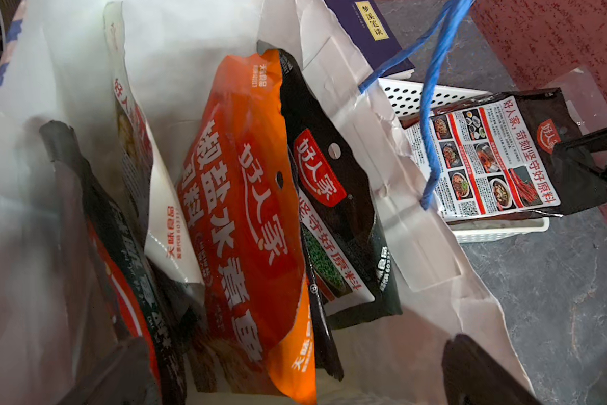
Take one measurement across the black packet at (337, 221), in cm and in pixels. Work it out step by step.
Real size ≈ 16.0 cm
Edge pixels: (286, 52), (368, 321)
Size in the image = sqrt((368 - 286)^2 + (321 - 52)^2) = 281 px
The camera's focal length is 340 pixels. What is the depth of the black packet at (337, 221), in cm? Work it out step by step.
Distance from the camera = focal length * real size / size in the image = 340 * 16.0 / 281 = 19.4 cm
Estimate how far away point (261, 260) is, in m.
0.193
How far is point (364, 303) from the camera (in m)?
0.201
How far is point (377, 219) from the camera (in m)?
0.183
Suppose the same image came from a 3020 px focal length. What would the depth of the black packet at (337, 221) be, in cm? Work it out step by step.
Distance from the camera = focal length * real size / size in the image = 3020 * 16.0 / 281 = 172.0 cm
